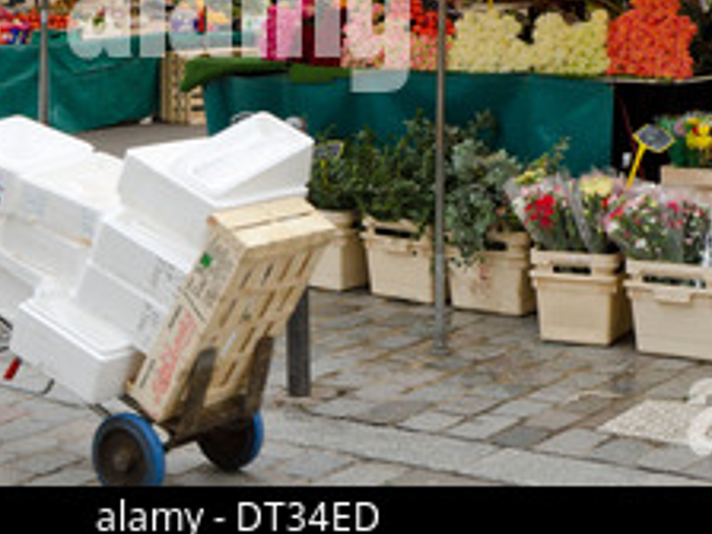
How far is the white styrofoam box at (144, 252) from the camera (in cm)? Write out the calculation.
Edge pixels: (97, 233), (184, 280)
Actual size ≈ 30.3 cm
Size in pixels = √((184 - 97)² + (280 - 233)²) = 99 px
Focal length ≈ 1570 px
Distance from the camera = focal length × actual size / size in pixels = 1570 × 30.3 / 99 = 480.5 cm
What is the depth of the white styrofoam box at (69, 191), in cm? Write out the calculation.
Edge pixels: (17, 193), (116, 193)
Actual size ≈ 31.7 cm
Size in pixels = 116 - 17 = 99 px
Distance from the camera = focal length × actual size / size in pixels = 1570 × 31.7 / 99 = 502.7 cm
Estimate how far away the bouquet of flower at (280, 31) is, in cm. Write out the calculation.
Edge pixels: (280, 1), (280, 61)
Actual size ≈ 37.5 cm
Size in pixels = 61 - 1 = 60 px
Distance from the camera = focal length × actual size / size in pixels = 1570 × 37.5 / 60 = 981.2 cm
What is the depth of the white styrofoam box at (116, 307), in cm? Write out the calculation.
Edge pixels: (80, 282), (159, 331)
Actual size ≈ 28.8 cm
Size in pixels = √((159 - 80)² + (331 - 282)²) = 93 px
Distance from the camera = focal length × actual size / size in pixels = 1570 × 28.8 / 93 = 486.2 cm
